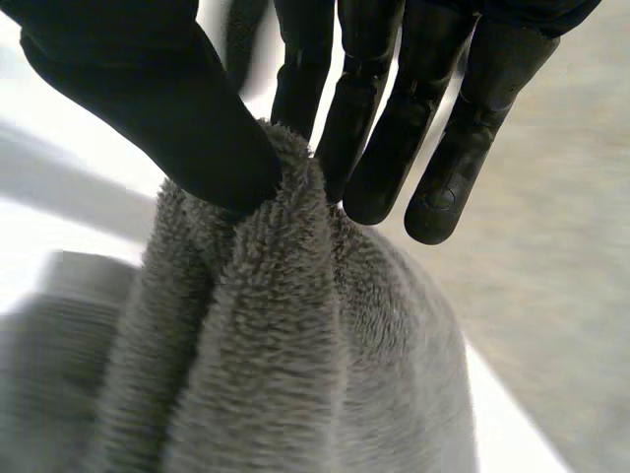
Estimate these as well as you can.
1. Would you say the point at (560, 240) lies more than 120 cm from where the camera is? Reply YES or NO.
NO
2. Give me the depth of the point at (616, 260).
57.6 cm
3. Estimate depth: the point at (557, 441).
56.0 cm
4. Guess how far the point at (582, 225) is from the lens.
62.1 cm
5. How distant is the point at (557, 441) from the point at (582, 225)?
33.2 cm
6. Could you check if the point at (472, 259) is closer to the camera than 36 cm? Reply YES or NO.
NO
